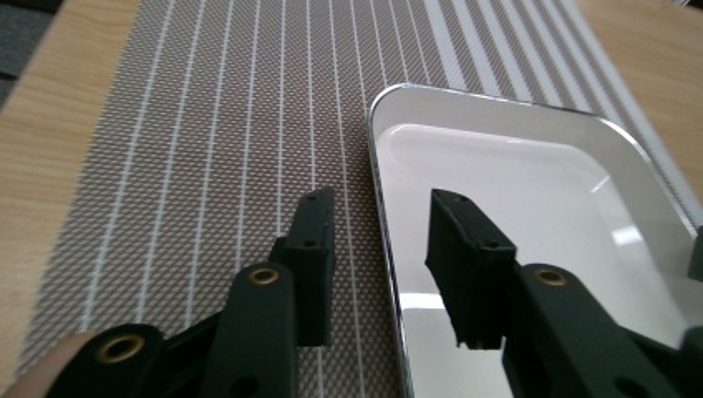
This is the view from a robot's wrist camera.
From the camera, how far is the spot at (335,365)? Use mm. Tell me briefly.
=> Approximately 109 mm.
the spot at (654,97) vs the spot at (189,45), which is further away
Tell me briefly.
=> That would be the spot at (654,97).
Let me know the depth of the spot at (85,174). Use mm. Tell me briefly.
=> It's 116 mm away.
Give the depth of the spot at (163,367) relative to the camera. Use mm. Tell me briefly.
=> Estimated at 54 mm.
The spot at (518,161) is less than 300 mm from camera, true?
=> yes
What's the distance from my viewpoint to the spot at (433,65)? Use mm. Tell me briefly.
=> 197 mm, roughly.
What's the distance between the spot at (189,45) and the spot at (654,97)? Use mm. Tell me briefly.
=> Somewhere around 307 mm.
What's the spatial distance between the spot at (335,365) and the spot at (163,367)? Use mm. Tell me briefly.
=> Just about 66 mm.
